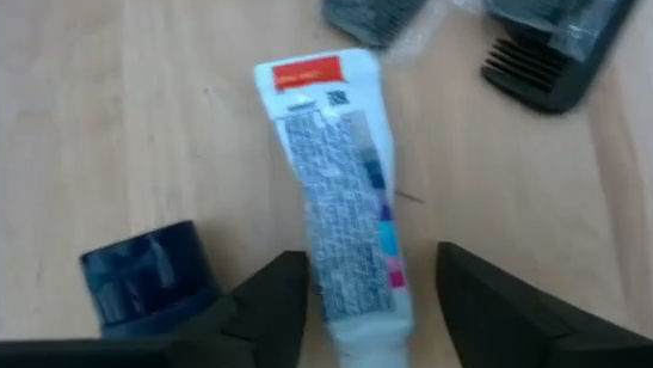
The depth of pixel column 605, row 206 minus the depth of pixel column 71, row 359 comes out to 6.4 cm.
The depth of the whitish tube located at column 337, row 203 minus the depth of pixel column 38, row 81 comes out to -3.4 cm.
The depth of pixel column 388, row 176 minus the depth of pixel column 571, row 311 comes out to 3.2 cm.
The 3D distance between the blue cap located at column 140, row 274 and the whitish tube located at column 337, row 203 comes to 4.7 cm.
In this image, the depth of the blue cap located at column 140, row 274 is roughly 8.7 cm.
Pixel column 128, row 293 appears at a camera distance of 8.5 cm.
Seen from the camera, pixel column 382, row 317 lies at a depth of 8.8 cm.
